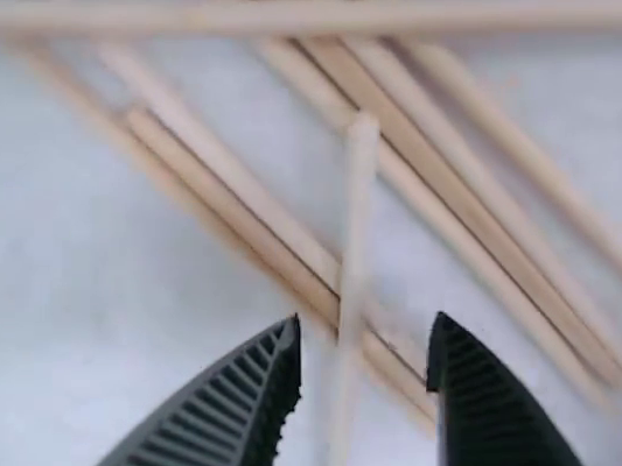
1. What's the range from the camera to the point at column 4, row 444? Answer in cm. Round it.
Looks like 17 cm.
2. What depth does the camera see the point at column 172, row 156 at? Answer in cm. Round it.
Close to 11 cm.
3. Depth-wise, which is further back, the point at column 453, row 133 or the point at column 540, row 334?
The point at column 540, row 334, by depth.
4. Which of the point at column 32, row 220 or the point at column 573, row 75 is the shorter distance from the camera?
Closer: the point at column 573, row 75
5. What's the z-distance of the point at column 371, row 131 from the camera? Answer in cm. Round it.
That's 11 cm.
